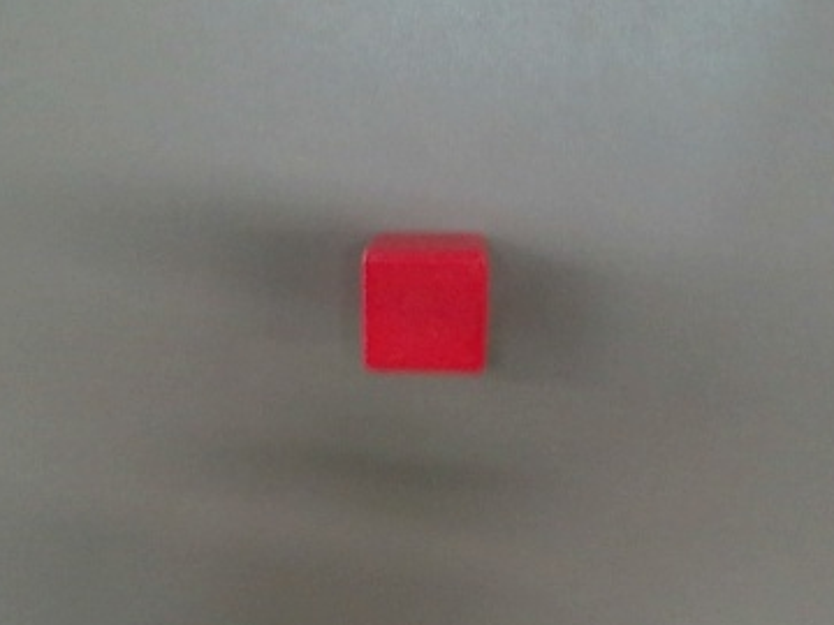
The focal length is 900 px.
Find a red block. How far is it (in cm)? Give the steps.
Pixel: (425, 283)
Edge pixels: (425, 234), (425, 371)
Apparent span = 371 - 234 = 137 px
Actual span ~ 5.7 cm
Distance from the camera = focal length * actual span / apparent span = 900 * 5.7 / 137 = 37.4 cm
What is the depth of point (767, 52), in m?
0.356
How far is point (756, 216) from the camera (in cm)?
37.9
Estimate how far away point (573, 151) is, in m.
0.374
